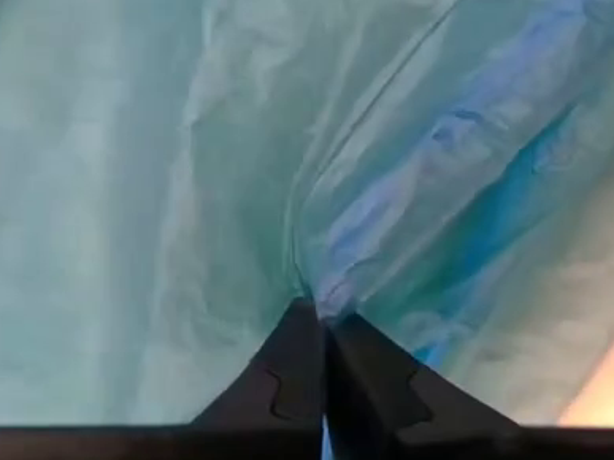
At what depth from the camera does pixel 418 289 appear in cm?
11.6

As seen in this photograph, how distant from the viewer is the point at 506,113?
0.116 meters

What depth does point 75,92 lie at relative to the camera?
0.411ft

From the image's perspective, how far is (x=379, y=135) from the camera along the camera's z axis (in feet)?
0.379

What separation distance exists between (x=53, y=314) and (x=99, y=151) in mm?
44

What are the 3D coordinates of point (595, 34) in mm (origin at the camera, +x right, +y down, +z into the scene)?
(65, -44, 118)

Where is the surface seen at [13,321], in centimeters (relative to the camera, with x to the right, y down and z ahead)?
(-7.7, 2.4, 12.9)

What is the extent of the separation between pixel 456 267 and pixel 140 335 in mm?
79

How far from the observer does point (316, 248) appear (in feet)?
0.379

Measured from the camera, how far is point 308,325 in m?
0.090

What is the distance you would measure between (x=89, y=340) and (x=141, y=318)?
0.015 meters

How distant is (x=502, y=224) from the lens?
0.398 ft

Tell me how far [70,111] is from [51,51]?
0.050 feet

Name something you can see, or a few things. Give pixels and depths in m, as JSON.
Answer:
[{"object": "teal bag", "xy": [316, 289], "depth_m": 0.112}]

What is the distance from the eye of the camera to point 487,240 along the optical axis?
0.397ft
